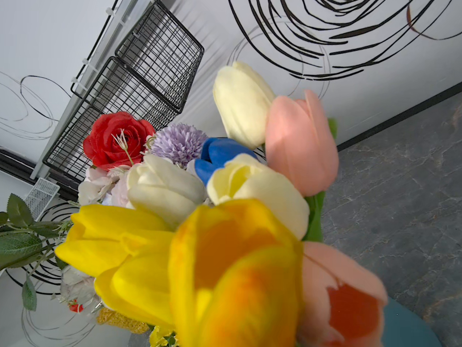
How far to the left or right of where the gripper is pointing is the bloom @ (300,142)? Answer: Approximately 2 centimetres to the right.
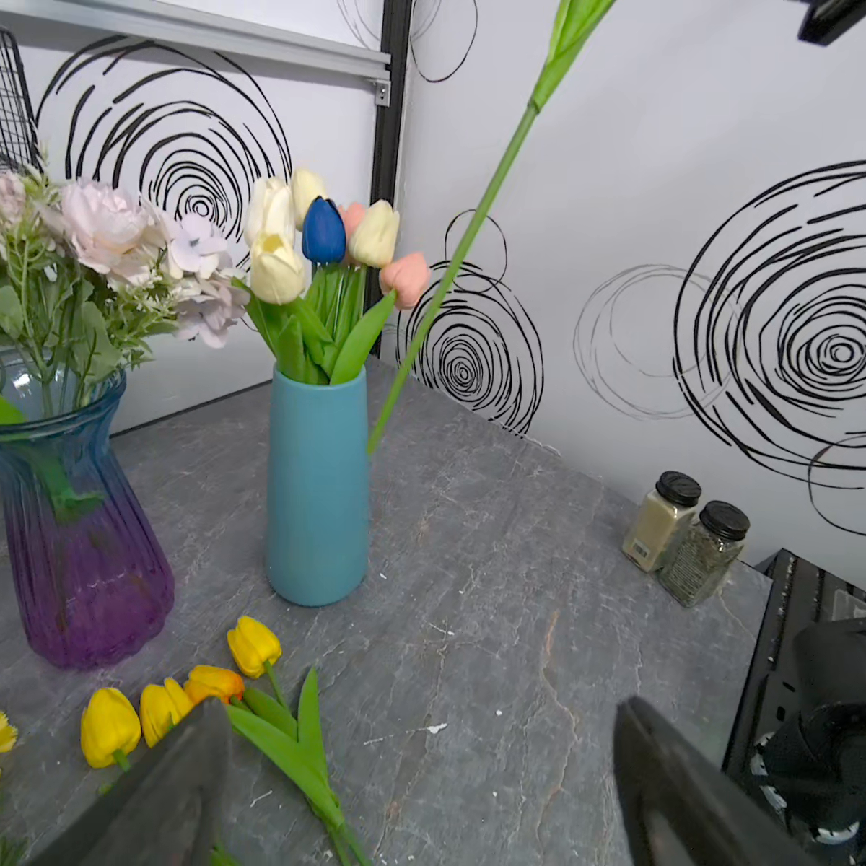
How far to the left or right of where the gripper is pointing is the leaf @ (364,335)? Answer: Approximately 5 centimetres to the left.
